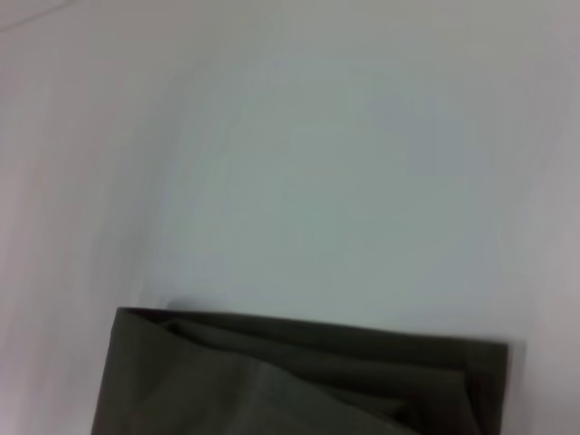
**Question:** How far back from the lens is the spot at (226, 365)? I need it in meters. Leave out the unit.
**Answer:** 0.322

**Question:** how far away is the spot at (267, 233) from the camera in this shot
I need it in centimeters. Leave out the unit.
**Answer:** 33.3

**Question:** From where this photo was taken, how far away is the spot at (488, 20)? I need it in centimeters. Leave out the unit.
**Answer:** 27.6

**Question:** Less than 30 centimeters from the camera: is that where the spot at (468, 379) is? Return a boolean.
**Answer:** true

